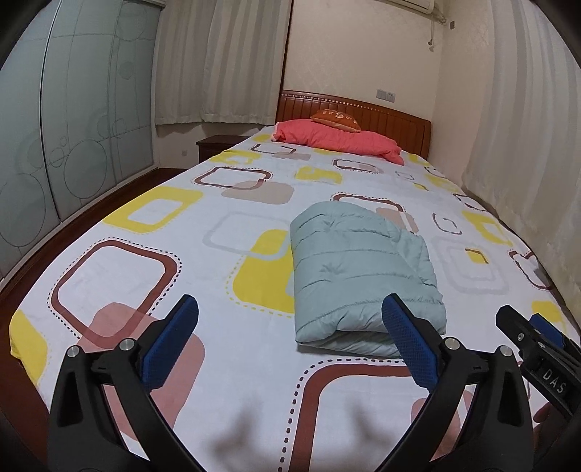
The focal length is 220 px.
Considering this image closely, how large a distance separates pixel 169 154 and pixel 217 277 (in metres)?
2.319

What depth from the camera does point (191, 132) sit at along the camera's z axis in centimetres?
192.8

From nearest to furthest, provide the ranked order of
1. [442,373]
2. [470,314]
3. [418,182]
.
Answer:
[442,373] → [470,314] → [418,182]

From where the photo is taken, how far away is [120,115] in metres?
1.402

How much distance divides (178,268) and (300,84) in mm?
1869

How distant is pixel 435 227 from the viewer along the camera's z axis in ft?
1.972

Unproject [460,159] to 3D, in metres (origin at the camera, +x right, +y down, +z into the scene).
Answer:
(1.124, -0.504, 1.119)

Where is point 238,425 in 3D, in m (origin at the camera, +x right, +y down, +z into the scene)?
(-0.054, 0.194, 0.164)

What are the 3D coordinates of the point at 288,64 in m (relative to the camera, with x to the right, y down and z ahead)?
(-0.020, -1.467, 1.522)

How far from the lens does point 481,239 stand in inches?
22.49

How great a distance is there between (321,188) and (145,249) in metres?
0.559

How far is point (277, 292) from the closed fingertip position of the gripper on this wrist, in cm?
21.6

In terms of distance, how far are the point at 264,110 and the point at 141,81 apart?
1384mm

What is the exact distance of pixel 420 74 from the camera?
1.346 metres

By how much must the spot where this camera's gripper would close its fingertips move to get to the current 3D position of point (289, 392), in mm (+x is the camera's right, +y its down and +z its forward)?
(-2, 140, 77)

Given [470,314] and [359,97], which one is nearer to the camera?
[470,314]

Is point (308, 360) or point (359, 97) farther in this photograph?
point (359, 97)

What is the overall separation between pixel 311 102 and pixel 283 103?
9.33 inches

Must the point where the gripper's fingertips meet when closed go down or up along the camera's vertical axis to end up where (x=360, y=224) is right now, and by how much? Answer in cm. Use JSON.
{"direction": "up", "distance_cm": 5.4}

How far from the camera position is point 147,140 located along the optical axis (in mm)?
1894

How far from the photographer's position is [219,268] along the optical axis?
36.4 centimetres

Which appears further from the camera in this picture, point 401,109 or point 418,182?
point 401,109

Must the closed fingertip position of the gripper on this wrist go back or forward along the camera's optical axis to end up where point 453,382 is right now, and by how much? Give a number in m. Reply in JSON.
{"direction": "back", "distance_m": 0.086}

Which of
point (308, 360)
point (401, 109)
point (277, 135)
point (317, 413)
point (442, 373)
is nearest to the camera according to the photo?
point (442, 373)

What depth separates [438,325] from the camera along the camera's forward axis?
0.769ft

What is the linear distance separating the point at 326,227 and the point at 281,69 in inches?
67.91

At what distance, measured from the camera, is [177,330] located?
0.271ft
